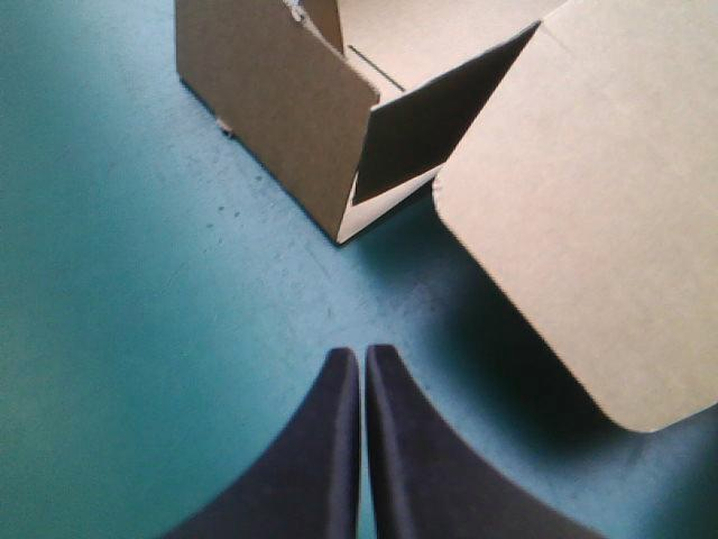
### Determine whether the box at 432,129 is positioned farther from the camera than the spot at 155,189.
No

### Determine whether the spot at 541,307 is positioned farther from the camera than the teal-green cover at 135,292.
No

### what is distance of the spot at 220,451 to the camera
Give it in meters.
0.26

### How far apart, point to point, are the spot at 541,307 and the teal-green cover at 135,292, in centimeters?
21

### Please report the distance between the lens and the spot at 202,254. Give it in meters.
0.31

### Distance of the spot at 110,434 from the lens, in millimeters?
262

